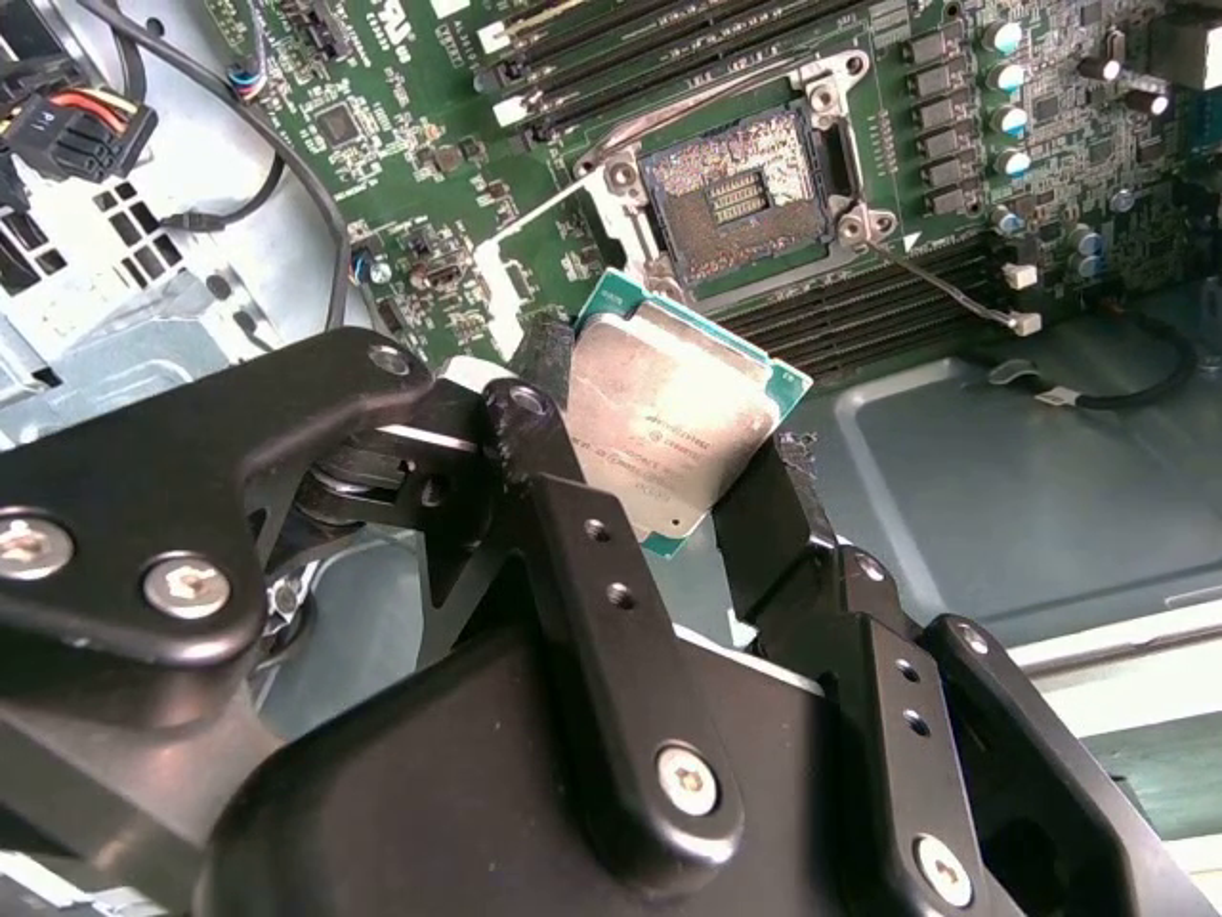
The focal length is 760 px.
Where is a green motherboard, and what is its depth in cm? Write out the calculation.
Location: (1003, 142)
Edge pixels: (333, 191), (1180, 191)
Size in pixels = 1180 − 333 = 847 px
Real size ≈ 30.3 cm
Depth = focal length × real size ÷ size in pixels = 760 × 30.3 ÷ 847 = 27.2 cm
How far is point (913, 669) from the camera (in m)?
0.096
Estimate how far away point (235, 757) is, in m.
0.061
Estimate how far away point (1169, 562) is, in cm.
20.3
